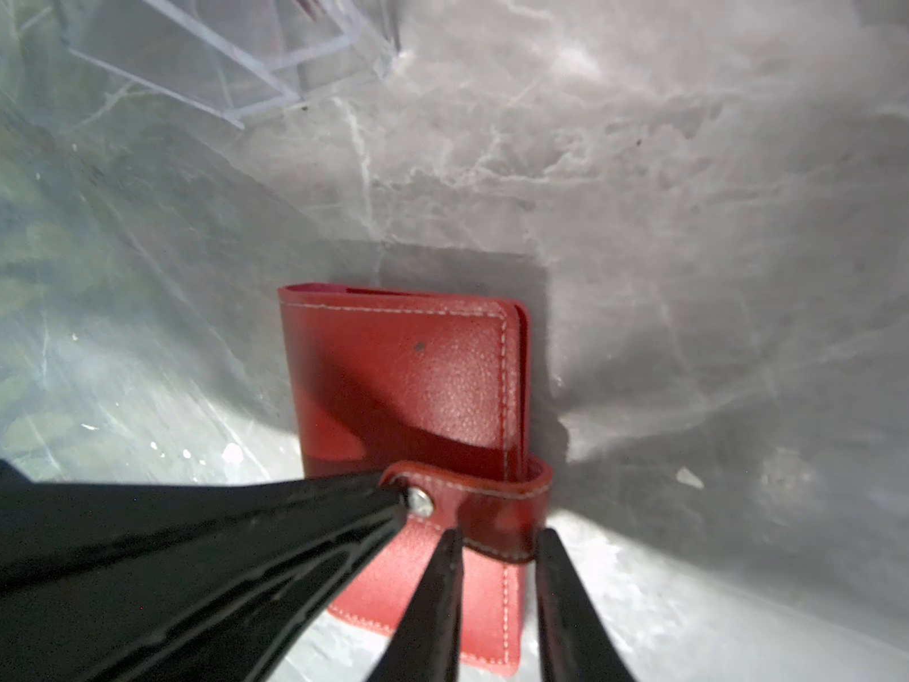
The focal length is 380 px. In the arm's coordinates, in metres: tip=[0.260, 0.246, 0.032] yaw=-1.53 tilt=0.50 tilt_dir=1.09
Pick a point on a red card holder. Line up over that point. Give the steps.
Red card holder: at (408, 367)
Spot straight below the gripper: (489, 548)
Offset right in the picture ≈ -0.023 m
Offset up in the picture ≈ 0.039 m
Picture right, in the arm's axes = (cos(yaw), sin(yaw)) = (cos(-1.53), sin(-1.53)) = (0.041, -0.999)
Picture up, in the arm's axes = (-sin(yaw), cos(yaw)) = (0.999, 0.041)
Move = offset right × picture right + offset up × picture up = -0.023 × (0.041, -0.999) + 0.039 × (0.999, 0.041) = (0.038, 0.025) m
New position = tip + move = (0.260, 0.246) + (0.038, 0.025) = (0.298, 0.271) m
Distance to move = √(0.038² + 0.025²) = 0.045 m
Lined up before the move (within 0.02 m)? 0.045 ≥ 0.02, so no
